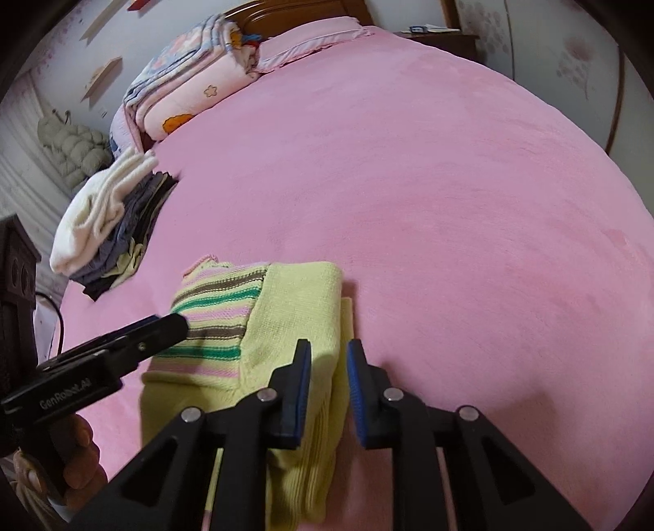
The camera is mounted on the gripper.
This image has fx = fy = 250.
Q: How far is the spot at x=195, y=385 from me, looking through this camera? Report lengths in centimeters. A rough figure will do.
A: It's roughly 14 cm from the lens.
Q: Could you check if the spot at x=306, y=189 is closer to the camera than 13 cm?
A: Nope
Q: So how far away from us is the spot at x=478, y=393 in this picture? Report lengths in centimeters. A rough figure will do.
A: About 12 cm from the camera.
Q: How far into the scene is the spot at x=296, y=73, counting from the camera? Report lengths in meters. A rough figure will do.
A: Approximately 0.68 m.
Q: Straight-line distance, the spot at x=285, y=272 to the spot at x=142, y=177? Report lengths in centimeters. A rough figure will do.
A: ~46 cm
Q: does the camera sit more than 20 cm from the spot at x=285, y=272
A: Nope
